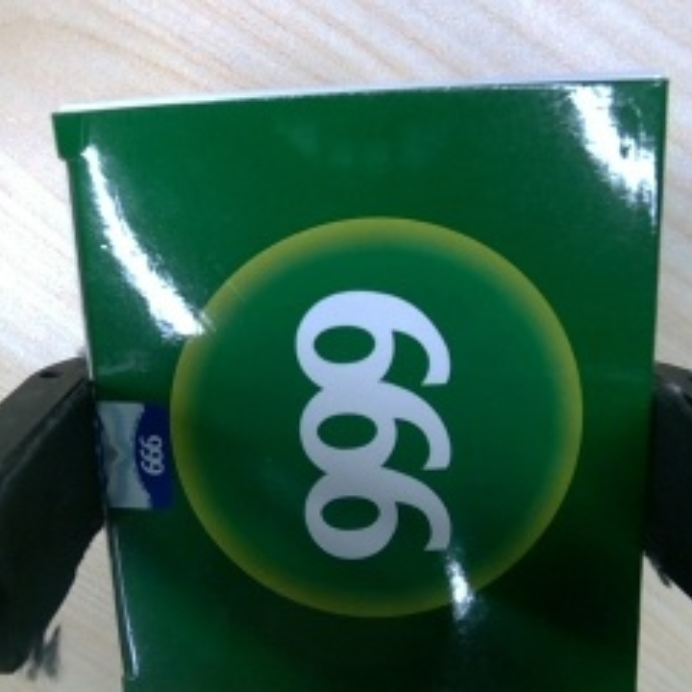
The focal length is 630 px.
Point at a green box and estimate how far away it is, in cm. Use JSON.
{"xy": [367, 255], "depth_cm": 7.5}
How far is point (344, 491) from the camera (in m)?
0.081
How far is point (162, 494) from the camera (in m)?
0.084
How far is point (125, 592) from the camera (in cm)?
8.7
